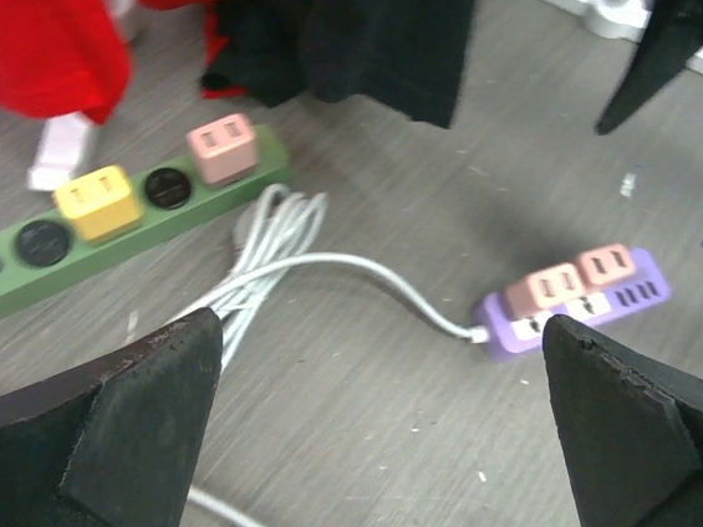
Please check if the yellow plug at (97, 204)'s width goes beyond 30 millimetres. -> yes
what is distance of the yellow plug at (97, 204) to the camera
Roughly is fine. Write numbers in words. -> three hundred thirty-one millimetres
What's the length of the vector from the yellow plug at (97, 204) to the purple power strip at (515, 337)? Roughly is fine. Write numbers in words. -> two hundred ninety-six millimetres
